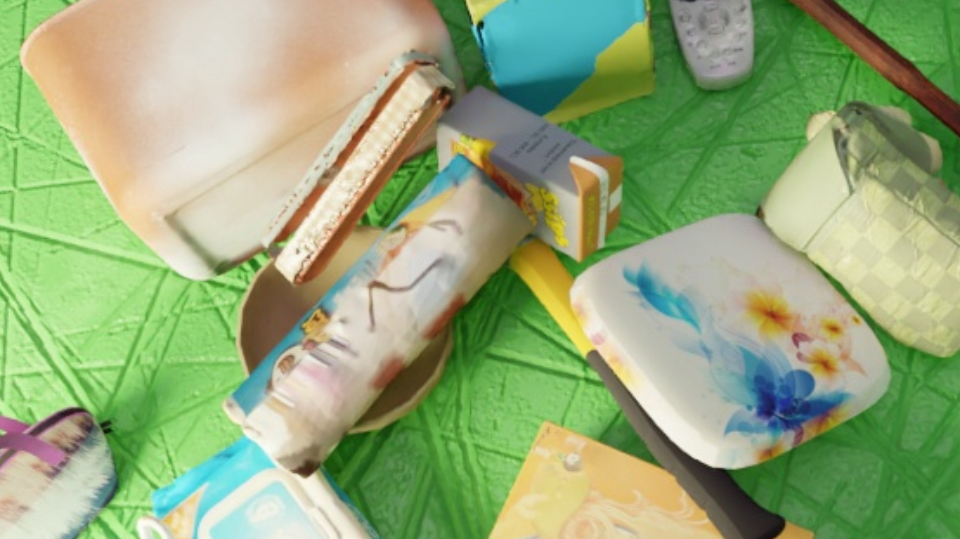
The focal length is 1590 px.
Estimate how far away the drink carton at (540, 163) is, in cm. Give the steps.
Opposite edges: (438, 123), (618, 220)
Actual size parallel to the image plane ≈ 14.0 cm
Apparent size = √((618 − 438)² + (220 − 123)²) = 204 px
Distance = focal length × actual size / apparent size = 1590 × 14.0 / 204 = 109.1 cm
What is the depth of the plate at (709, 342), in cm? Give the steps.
Opposite edges: (650, 239), (815, 438)
Actual size parallel to the image plane ≈ 17.4 cm
Apparent size = √((815 − 650)² + (438 − 239)²) = 259 px
Distance = focal length × actual size / apparent size = 1590 × 17.4 / 259 = 106.8 cm
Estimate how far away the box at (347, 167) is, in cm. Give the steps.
Opposite edges: (437, 61), (276, 267)
Actual size parallel to the image plane ≈ 17.4 cm
Apparent size = √((437 − 276)² + (267 − 61)²) = 261 px
Distance = focal length × actual size / apparent size = 1590 × 17.4 / 261 = 106.0 cm
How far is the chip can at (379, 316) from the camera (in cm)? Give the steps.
Opposite edges: (506, 184), (260, 447)
Actual size parallel to the image plane ≈ 23.5 cm
Apparent size = √((506 − 260)² + (447 − 184)²) = 360 px
Distance = focal length × actual size / apparent size = 1590 × 23.5 / 360 = 103.8 cm
